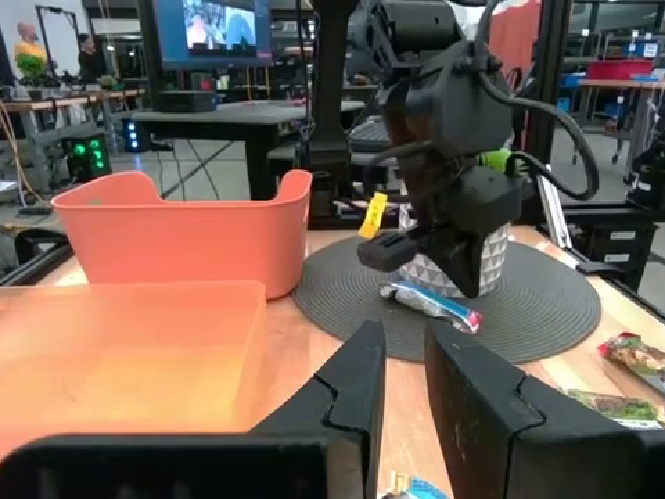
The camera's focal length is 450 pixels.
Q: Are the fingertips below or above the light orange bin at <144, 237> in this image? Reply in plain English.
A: In the image, the fingertips are below the light orange bin at <144, 237>.
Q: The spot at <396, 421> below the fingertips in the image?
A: Yes.
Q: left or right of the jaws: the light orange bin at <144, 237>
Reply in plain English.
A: The light orange bin at <144, 237>? left.
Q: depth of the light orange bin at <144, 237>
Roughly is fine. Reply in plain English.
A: Close to 0.47 meters.
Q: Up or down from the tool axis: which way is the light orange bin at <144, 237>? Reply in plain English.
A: You'd move down.
